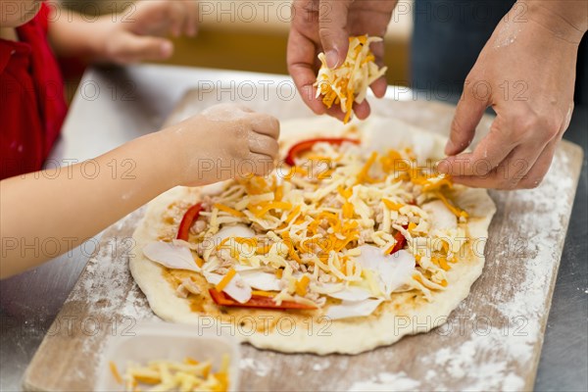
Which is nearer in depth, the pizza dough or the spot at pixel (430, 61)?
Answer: pizza dough
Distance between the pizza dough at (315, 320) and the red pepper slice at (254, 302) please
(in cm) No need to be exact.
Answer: 5
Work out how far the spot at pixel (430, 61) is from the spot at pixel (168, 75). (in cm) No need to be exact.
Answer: 31
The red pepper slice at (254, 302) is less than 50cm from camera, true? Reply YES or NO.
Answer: NO.
